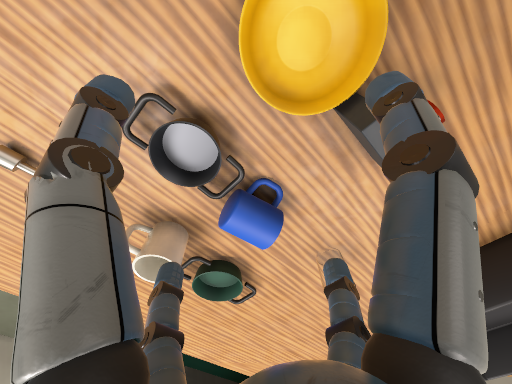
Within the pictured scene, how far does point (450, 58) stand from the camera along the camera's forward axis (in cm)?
28.8

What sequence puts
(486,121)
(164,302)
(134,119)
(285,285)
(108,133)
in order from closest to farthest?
(108,133) → (164,302) → (134,119) → (486,121) → (285,285)

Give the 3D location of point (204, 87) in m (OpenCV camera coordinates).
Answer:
(-0.068, -0.139, 0.303)

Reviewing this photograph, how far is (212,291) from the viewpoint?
537 millimetres

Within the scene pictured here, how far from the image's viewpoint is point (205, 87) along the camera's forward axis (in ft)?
0.995

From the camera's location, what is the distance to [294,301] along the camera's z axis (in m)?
0.596

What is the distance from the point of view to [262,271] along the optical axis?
0.524 metres

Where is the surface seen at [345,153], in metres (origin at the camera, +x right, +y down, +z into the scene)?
(0.141, -0.061, 0.360)

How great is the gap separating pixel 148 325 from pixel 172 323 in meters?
0.012

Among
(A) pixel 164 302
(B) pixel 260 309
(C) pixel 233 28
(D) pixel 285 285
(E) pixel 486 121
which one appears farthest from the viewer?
(B) pixel 260 309

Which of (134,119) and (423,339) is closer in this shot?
(423,339)

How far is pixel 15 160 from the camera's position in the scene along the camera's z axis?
33.5 cm

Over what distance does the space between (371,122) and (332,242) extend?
1.008ft

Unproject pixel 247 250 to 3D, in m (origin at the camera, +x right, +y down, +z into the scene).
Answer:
(-0.018, 0.124, 0.483)

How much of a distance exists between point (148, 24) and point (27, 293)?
0.319 meters

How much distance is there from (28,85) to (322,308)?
2.401 ft

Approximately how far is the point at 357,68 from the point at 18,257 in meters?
0.718

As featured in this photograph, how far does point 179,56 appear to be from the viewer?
28.3cm

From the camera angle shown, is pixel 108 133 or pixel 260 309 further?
pixel 260 309

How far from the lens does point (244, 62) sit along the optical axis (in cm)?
24.4

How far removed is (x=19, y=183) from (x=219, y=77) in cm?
38.3

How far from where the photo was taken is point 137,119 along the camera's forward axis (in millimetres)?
326

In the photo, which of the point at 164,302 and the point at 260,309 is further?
the point at 260,309
